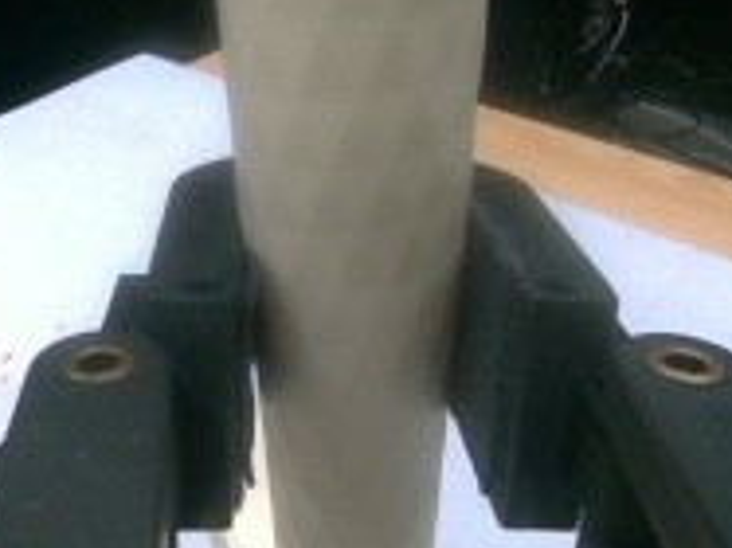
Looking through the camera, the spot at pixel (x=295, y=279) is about 83 millimetres away.
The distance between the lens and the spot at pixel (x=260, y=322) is 90 millimetres.
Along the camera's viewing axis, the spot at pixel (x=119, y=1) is 1276 millimetres out.
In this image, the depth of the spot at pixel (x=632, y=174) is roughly 455 millimetres.
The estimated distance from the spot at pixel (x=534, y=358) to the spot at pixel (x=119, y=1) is 1335 millimetres.
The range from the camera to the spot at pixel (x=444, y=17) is 70 millimetres.
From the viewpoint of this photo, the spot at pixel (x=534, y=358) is 78 millimetres away.
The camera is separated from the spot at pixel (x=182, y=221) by 89 millimetres.
